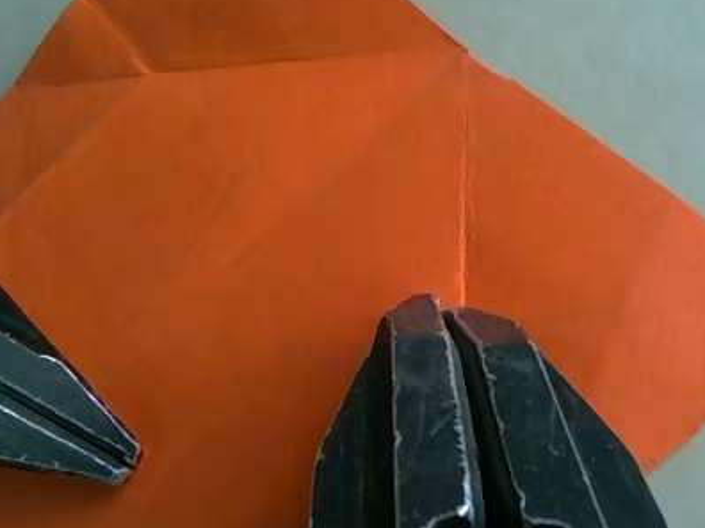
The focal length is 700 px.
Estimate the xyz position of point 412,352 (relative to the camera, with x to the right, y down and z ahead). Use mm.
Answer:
(7, 10, 77)

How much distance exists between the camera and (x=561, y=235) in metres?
0.106

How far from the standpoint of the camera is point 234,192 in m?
0.129

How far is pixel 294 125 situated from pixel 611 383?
0.238 ft

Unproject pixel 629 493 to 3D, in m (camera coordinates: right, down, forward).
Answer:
(0.025, 0.021, 0.062)

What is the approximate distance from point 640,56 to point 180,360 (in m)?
0.094

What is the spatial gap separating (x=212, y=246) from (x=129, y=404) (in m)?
0.030

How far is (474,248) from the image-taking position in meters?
0.110

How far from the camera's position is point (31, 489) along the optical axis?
0.376 ft

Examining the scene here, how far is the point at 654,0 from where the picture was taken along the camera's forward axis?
4.70 inches

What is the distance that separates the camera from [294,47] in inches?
5.50

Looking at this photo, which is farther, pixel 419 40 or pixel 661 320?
pixel 419 40

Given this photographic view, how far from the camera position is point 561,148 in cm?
11.3

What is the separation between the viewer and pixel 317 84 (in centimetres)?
13.4

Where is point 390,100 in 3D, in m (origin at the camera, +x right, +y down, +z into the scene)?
(0.007, -0.030, 0.127)

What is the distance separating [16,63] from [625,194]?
0.146 meters

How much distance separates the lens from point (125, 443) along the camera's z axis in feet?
0.362

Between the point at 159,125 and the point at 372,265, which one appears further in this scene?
the point at 159,125

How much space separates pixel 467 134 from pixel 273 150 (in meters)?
0.036

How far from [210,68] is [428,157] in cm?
5.3
